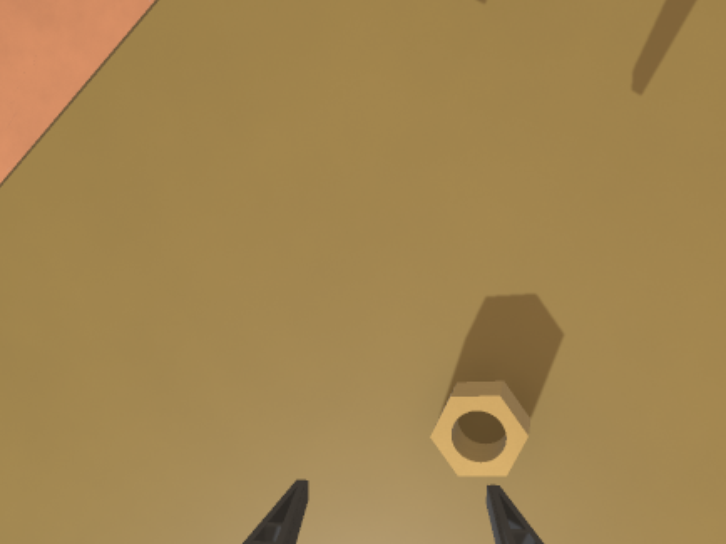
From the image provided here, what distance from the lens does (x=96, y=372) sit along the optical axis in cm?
26.1

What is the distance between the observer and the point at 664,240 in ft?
0.657

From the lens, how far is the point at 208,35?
22.6cm

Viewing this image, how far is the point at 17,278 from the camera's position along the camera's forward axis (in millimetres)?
262

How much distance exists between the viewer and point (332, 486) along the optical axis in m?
0.244

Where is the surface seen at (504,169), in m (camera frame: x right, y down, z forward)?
(0.041, -0.030, 0.209)

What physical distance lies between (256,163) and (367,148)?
0.119ft

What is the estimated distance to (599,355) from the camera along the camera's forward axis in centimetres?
21.1

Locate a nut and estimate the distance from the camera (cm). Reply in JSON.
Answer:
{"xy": [475, 452], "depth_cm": 21.9}

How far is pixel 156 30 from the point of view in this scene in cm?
23.0

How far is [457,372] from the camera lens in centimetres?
22.4

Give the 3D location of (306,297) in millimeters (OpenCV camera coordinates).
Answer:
(-18, 8, 233)
